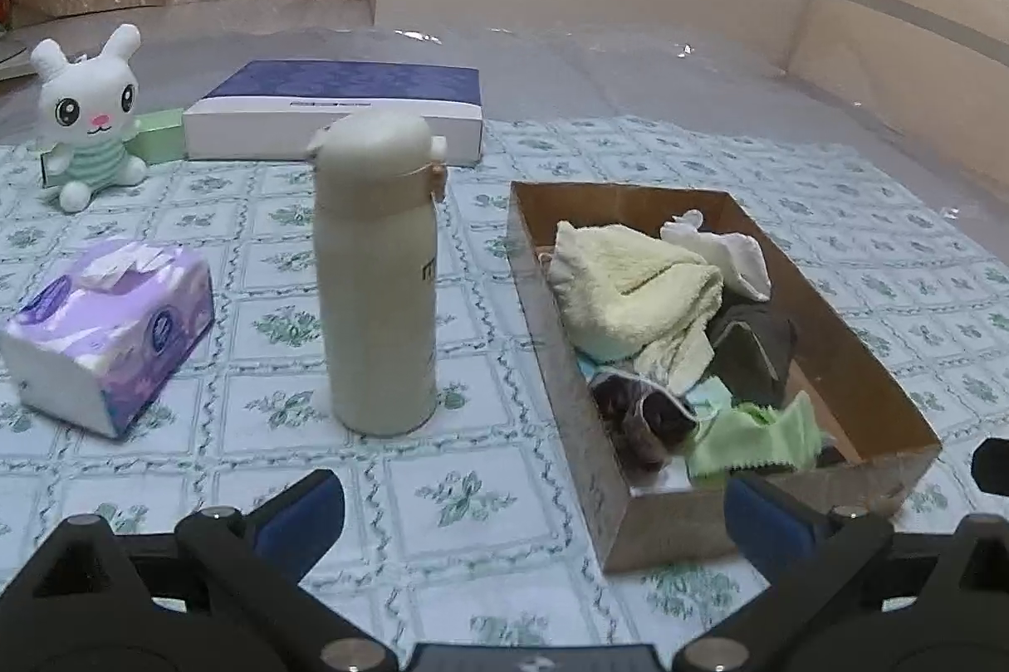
Pulling the blue-and-white box near 268,110 toward the side edge of the photo it's closest to: left or right?
=> left
Would the blue-and-white box near 268,110 be right of centre in a horizontally flipped copy of this image?
=> yes
If you rotated this photo by 180 degrees, would the cream thermos bottle near 379,163 be the lower of the two, compared with the purple tissue pack near 97,343?
=> yes
To move the light green cloth near 748,436 toward the middle of the image, do I slide it left or right?
=> left
